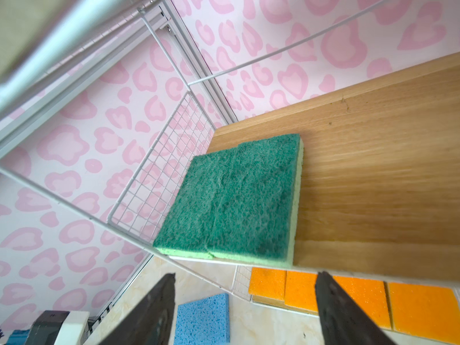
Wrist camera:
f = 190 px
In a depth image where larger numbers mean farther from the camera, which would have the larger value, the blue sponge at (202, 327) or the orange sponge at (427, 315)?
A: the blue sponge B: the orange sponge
A
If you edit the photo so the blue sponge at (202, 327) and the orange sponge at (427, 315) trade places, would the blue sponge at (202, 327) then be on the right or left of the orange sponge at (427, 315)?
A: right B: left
A
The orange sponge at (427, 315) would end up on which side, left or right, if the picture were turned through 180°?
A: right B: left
B
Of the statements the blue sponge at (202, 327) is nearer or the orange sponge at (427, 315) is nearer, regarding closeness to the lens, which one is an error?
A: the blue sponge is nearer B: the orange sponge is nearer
A
